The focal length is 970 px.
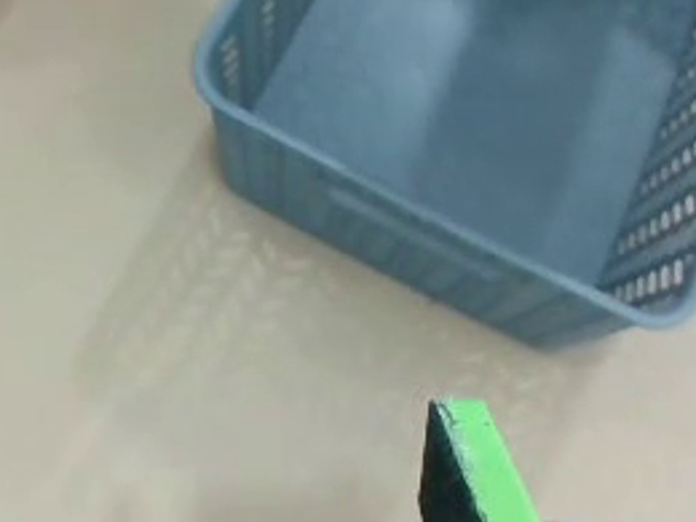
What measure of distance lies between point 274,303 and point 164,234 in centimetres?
6.5

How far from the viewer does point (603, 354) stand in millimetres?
492

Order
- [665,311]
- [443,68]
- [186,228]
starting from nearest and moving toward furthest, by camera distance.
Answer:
[665,311], [186,228], [443,68]

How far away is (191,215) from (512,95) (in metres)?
0.184

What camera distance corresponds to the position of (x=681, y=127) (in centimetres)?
48.3

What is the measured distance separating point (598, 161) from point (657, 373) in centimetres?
11.7

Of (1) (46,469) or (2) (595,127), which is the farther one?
(2) (595,127)

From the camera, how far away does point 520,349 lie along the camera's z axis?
48.7 centimetres

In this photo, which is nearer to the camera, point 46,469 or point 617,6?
point 46,469

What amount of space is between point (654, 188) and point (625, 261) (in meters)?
0.040

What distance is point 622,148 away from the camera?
1.706 feet

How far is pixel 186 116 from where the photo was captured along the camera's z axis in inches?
19.52

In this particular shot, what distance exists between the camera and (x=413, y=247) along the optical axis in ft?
1.395

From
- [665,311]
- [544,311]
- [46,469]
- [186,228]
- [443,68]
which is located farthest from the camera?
[443,68]

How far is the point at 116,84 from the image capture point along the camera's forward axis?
496 mm

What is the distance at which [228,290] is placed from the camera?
0.477 meters

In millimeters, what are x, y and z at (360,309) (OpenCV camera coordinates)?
(6, 24, 482)

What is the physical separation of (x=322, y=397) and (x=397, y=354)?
0.140 feet

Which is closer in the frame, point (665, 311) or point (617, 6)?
point (665, 311)

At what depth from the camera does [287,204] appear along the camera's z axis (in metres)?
0.455

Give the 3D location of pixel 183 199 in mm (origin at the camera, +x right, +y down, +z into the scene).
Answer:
(-83, -31, 485)

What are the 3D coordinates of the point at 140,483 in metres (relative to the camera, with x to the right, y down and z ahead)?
(-0.097, 0.107, 0.450)

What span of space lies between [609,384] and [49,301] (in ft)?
0.936
